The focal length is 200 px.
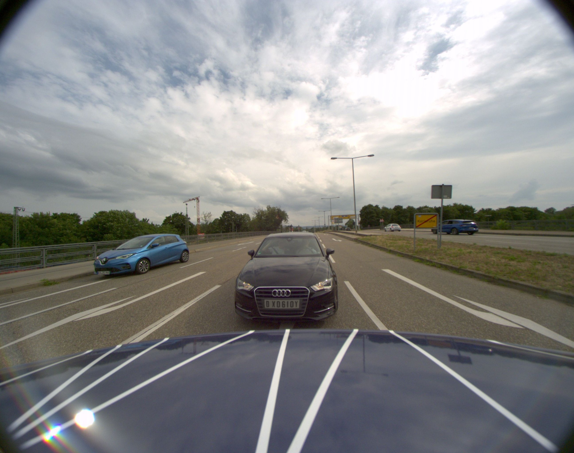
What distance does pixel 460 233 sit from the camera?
2033 centimetres

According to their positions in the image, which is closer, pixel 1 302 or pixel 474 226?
pixel 1 302

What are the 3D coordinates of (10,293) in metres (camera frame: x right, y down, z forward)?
(-8.39, 1.96, 6.11)

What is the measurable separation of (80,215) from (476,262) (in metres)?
115

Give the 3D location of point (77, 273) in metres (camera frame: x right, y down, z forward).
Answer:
(-9.00, 1.93, 8.61)

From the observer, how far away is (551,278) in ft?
15.7

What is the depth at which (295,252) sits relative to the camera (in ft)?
19.7

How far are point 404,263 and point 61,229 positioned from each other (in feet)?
303

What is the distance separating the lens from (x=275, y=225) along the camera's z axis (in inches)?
2757

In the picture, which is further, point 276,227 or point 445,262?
point 276,227

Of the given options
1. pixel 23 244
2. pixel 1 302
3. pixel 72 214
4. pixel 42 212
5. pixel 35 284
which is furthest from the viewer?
pixel 72 214

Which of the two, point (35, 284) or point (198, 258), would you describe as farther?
point (198, 258)

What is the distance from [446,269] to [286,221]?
6913 cm

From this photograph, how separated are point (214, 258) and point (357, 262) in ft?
27.1

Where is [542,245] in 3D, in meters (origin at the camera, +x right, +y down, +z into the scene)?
(13.26, 0.89, 10.50)

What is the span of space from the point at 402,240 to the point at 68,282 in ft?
57.4

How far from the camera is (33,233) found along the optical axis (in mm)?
56545

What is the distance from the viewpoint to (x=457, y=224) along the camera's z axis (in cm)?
2070

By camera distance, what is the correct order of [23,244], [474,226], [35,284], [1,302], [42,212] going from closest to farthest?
1. [1,302]
2. [35,284]
3. [474,226]
4. [23,244]
5. [42,212]

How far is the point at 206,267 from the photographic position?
9319mm

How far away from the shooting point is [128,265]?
24.4 feet

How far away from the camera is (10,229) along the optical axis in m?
58.8

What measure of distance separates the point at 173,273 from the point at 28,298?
3793 mm
